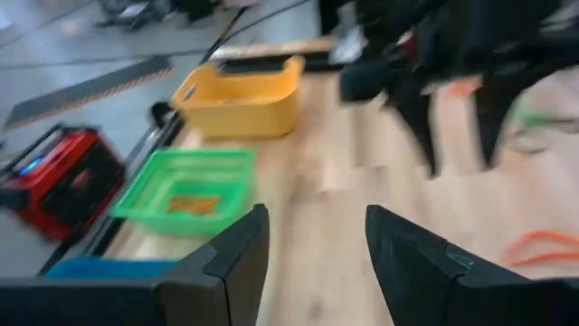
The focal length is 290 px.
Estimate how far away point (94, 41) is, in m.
3.68
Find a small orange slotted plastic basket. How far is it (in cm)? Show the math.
Pixel: (240, 105)
Edge pixels: (173, 106), (297, 96)
Apparent size = √((297 - 173)² + (106 - 96)²) = 124 px
Actual size ≈ 19.6 cm
Depth = focal length × actual size / apparent size = 290 × 19.6 / 124 = 45.8 cm
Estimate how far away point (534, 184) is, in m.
0.35
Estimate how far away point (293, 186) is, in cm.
40.9
